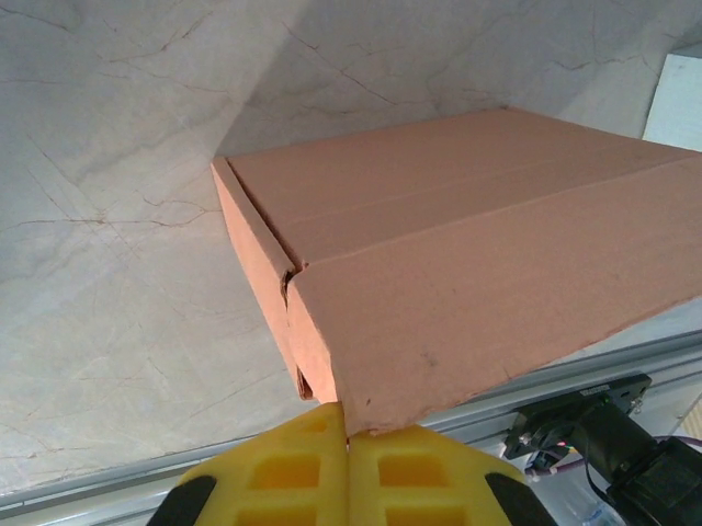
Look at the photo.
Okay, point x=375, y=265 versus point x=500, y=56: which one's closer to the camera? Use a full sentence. Of point x=375, y=265 and point x=500, y=56, the lower depth value goes to point x=375, y=265.
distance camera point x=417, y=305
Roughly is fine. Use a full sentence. The estimated depth of point x=417, y=305 from the camera is 9 cm.
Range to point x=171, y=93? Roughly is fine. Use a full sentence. The distance from the camera to point x=171, y=93 is 16 cm.
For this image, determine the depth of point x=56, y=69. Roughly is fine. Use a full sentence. The distance between the lens and point x=56, y=69 is 14 cm.
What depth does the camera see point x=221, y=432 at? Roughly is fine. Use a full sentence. Point x=221, y=432 has a depth from the camera of 26 cm.
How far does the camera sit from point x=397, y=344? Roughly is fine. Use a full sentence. Point x=397, y=344 has a depth from the camera of 9 cm.
